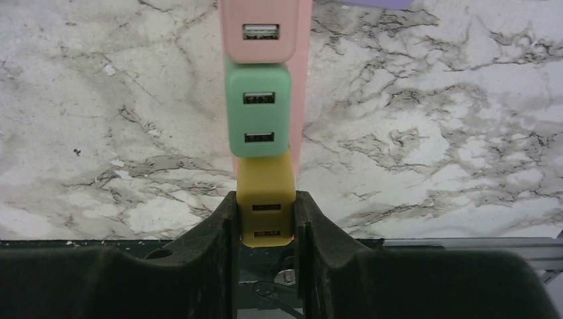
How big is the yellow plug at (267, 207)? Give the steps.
Real size ≈ 4.1 cm
Opposite edges: (262, 158), (271, 245)
Apparent size = √((271 - 262)² + (245 - 158)²) = 87 px
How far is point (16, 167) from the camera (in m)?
0.192
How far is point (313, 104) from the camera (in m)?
0.197
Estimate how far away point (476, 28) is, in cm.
18.4
